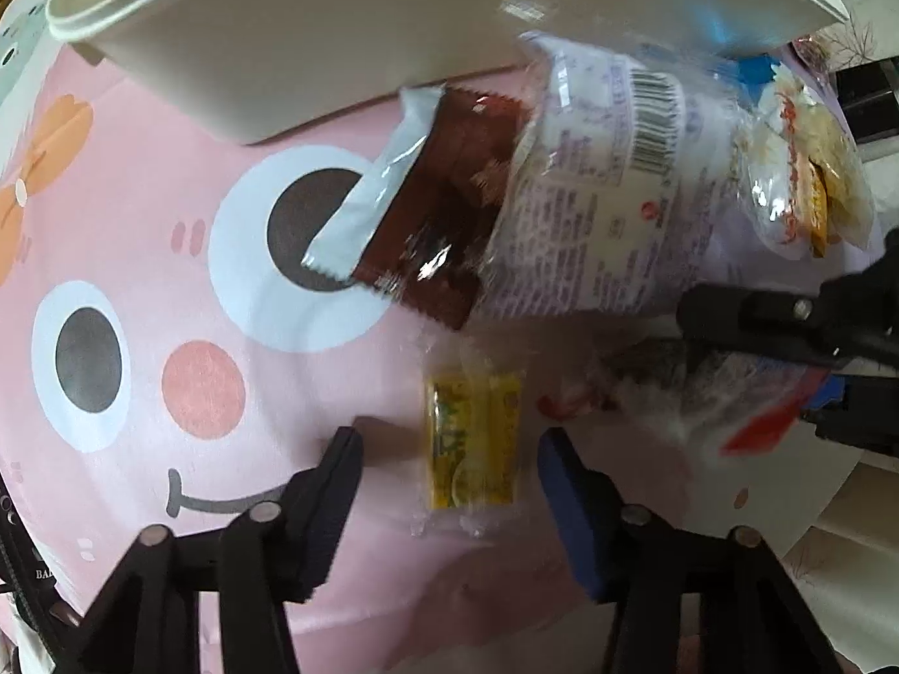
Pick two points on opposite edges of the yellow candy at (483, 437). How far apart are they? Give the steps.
True size: about 2.7 cm
Edges: (426, 437), (518, 437)
Size in the image = 518 - 426 = 92 px
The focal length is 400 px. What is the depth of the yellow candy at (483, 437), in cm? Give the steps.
Distance from the camera = focal length * true size / size in the image = 400 * 2.7 / 92 = 11.7 cm
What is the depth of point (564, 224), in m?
0.085
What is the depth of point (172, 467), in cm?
11.6
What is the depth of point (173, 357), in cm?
11.5
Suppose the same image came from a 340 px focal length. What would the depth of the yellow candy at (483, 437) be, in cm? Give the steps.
Distance from the camera = focal length * true size / size in the image = 340 * 2.7 / 92 = 10.0 cm
